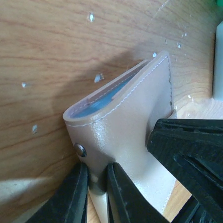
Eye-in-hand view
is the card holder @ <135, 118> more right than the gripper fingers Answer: yes
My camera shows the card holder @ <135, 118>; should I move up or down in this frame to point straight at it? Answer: up
